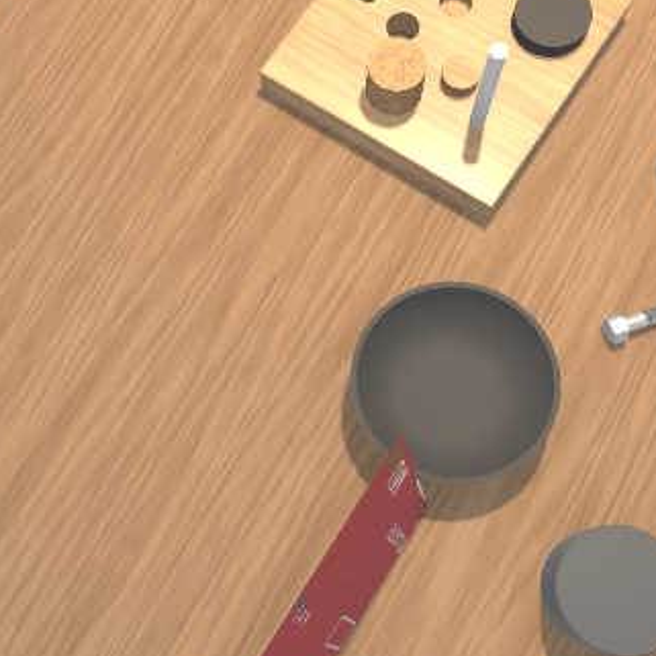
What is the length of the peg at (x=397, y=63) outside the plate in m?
0.026
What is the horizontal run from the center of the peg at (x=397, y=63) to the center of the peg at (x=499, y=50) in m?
0.048
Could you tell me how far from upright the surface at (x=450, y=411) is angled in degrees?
90
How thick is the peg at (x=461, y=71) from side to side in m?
0.020
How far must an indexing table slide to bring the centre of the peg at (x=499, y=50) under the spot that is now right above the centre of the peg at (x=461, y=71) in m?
0.026
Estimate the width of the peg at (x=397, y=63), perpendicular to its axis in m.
0.031
